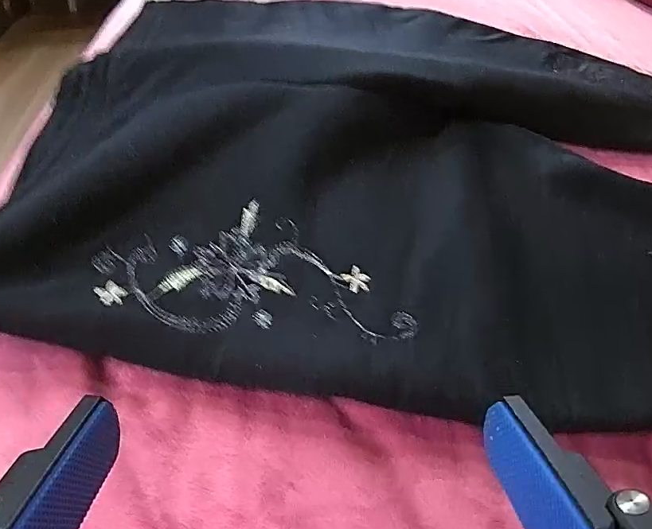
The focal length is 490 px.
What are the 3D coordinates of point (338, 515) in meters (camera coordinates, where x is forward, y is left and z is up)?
(0.173, -0.006, -0.096)

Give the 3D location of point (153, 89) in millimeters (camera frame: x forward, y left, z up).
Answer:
(292, 111, 113)

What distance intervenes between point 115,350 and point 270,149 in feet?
0.436

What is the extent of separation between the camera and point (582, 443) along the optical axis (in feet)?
0.676

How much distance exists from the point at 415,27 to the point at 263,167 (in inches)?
9.58

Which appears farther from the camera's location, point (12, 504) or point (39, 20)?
point (39, 20)

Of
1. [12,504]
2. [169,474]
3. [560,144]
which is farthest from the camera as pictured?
[560,144]

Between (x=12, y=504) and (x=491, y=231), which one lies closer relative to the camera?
(x=12, y=504)

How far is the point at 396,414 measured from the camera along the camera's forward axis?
202mm

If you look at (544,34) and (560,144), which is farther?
(544,34)

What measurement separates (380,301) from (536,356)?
8.2 cm

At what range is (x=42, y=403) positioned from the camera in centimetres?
18.1

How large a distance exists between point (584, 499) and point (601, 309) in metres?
0.203

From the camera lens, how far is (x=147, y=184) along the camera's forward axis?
24.0cm

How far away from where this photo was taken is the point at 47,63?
1.167 meters

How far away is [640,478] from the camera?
0.198 metres

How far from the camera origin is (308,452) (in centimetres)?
18.7

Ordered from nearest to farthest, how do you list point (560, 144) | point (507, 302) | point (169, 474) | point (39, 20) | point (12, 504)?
point (12, 504), point (169, 474), point (507, 302), point (560, 144), point (39, 20)

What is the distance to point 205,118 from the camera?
0.861 feet

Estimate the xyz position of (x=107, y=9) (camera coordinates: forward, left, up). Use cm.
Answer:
(140.4, 73.6, 87.0)

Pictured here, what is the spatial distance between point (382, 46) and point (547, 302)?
24.0 centimetres

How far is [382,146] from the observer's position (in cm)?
28.4

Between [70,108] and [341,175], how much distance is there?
0.191m
